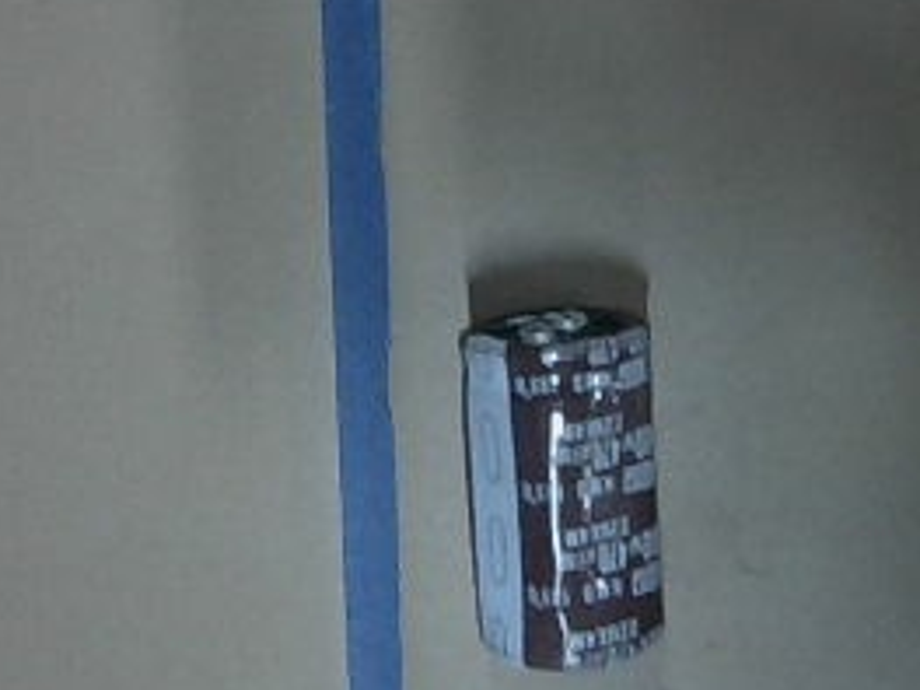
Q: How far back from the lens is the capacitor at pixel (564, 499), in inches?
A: Estimated at 9.6 inches.
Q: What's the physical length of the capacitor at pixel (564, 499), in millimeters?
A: I'd guess 55 millimeters.
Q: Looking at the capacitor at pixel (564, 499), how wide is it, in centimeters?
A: Probably around 2.9 centimeters.
